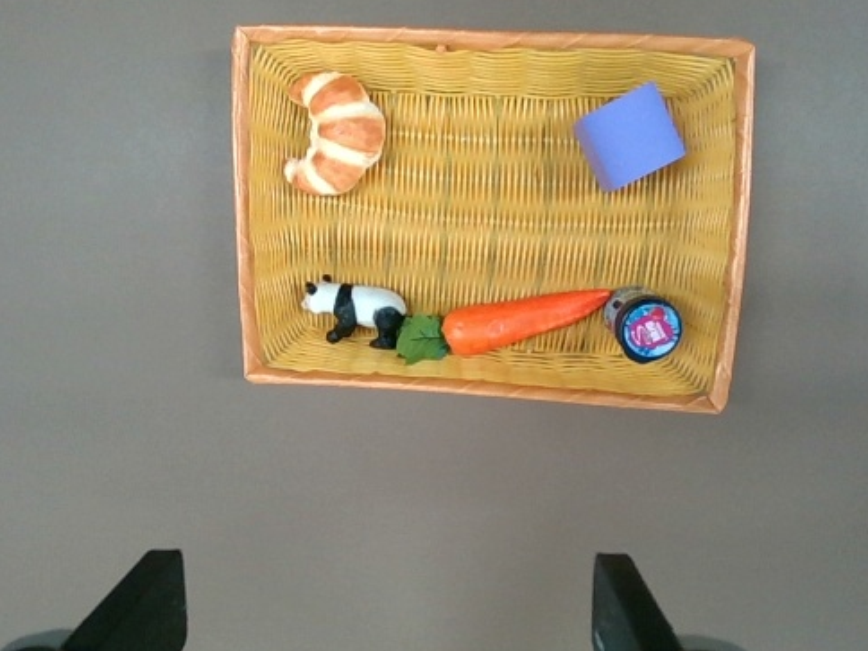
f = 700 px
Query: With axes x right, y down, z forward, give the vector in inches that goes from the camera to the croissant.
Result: (-3.1, -6.3, 21.9)
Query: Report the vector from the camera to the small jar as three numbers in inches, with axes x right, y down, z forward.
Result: (6.3, -0.1, 20.5)
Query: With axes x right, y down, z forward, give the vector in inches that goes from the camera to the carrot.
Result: (3.1, -0.4, 23.2)
